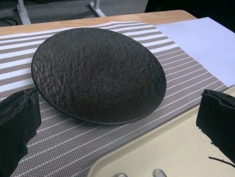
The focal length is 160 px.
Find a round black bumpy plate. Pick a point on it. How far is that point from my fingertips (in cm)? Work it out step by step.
Where the fingertips would meet: pixel (117, 99), depth ~ 11.4 cm
Round black bumpy plate: pixel (98, 73), depth ~ 25.8 cm
Forward = object depth - fingertip depth = 25.8 - 11.4 = 14.4 cm
Right of the fingertips ~ -1.8 cm
Down from the fingertips ~ -3.1 cm
Straight-line distance = sqrt(forward**2 + right**2 + down**2) = sqrt(14.4**2 + (-1.8)**2 + (-3.1)**2) = 14.8 cm
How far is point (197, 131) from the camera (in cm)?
22.9
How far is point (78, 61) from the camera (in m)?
0.266
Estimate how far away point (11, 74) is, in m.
0.236
